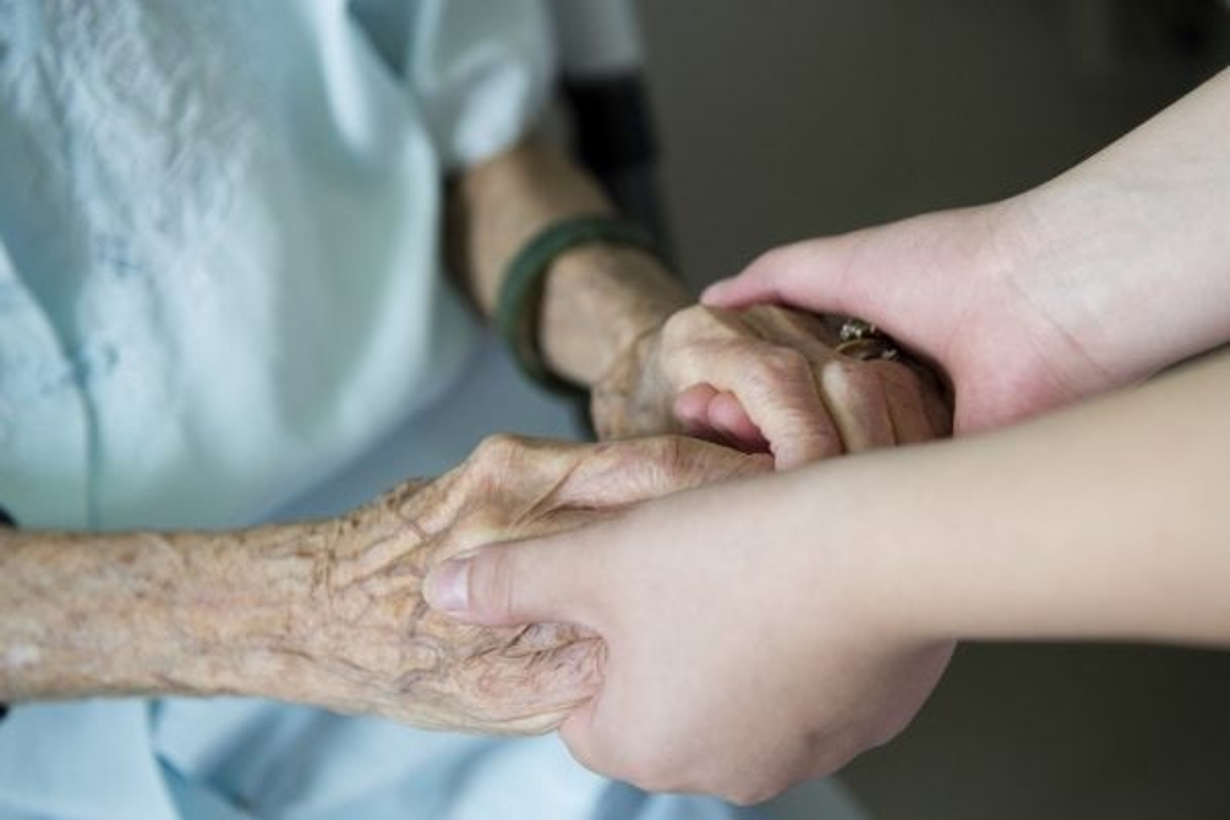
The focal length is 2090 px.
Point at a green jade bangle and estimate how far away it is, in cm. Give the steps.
Location: (534, 275)
Opposite edges: (509, 347), (599, 216)
Apparent size = sqrt((599 - 509)**2 + (347 - 216)**2) = 159 px
Physical size ~ 6.3 cm
Depth = focal length * physical size / apparent size = 2090 * 6.3 / 159 = 82.8 cm
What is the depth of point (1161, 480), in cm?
53.2
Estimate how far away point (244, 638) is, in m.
0.687
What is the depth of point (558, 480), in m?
0.649
